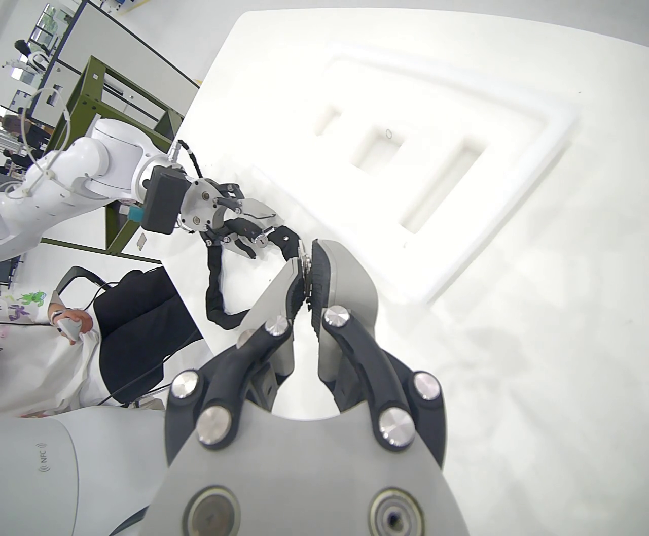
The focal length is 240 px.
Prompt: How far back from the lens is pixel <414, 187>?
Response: about 238 millimeters

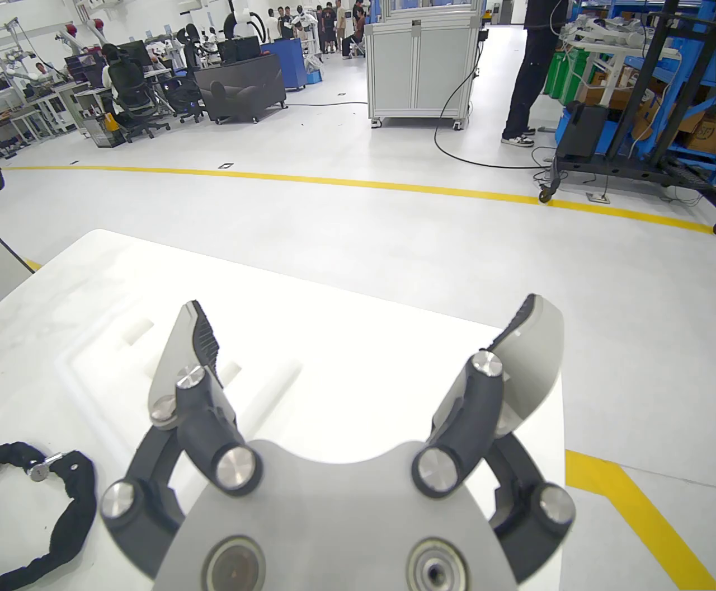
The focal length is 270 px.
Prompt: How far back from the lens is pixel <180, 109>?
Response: about 3959 millimeters

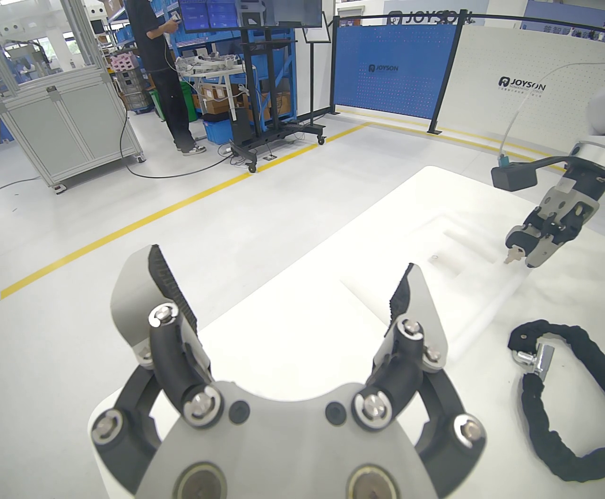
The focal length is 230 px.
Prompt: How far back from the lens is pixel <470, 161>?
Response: about 2078 millimeters

